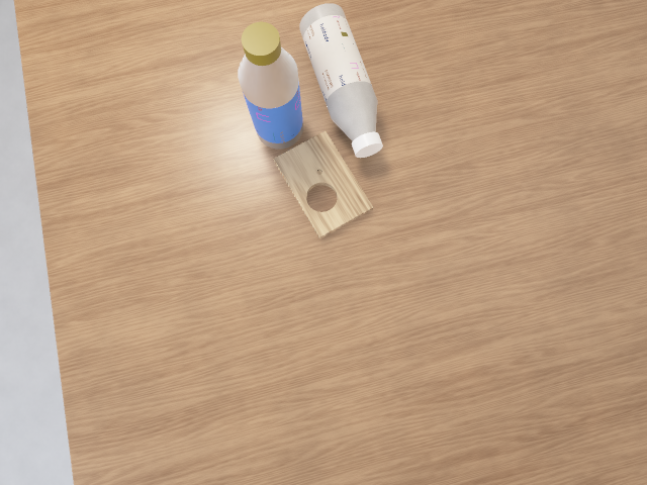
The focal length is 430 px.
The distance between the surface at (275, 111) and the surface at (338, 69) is 9.2 centimetres.
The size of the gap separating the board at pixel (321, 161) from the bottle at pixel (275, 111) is 0.6 centimetres.
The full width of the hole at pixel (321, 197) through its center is 3.3 centimetres.
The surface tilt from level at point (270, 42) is 0 deg.
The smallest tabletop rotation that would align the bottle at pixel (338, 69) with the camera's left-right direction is 72 deg.
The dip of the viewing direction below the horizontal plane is 78 deg.
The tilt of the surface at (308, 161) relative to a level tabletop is 0 deg.
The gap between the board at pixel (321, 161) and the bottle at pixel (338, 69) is 1.3 centimetres.
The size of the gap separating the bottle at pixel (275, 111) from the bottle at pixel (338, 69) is 2.7 centimetres.
